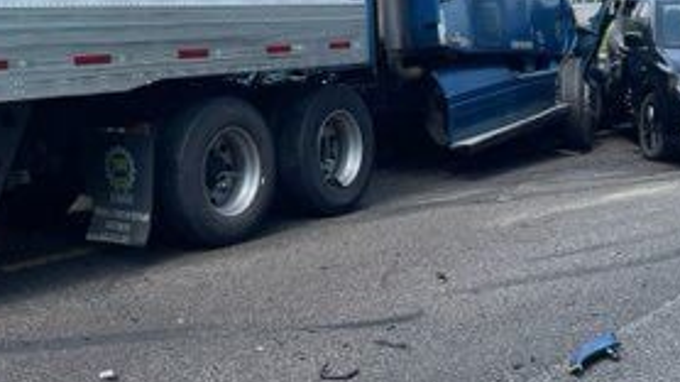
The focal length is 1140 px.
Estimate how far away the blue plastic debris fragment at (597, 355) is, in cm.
500.0
